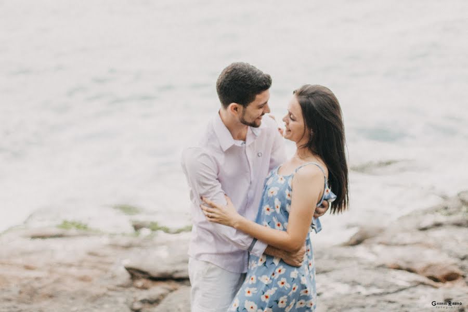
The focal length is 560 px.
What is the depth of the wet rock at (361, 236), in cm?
473.4
